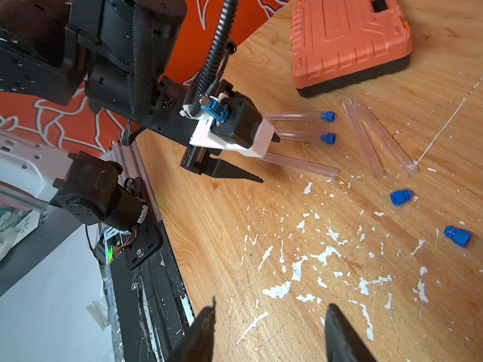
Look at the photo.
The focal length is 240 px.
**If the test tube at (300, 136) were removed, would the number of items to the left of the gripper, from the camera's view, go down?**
no

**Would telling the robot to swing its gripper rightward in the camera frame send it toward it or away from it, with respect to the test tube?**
toward it

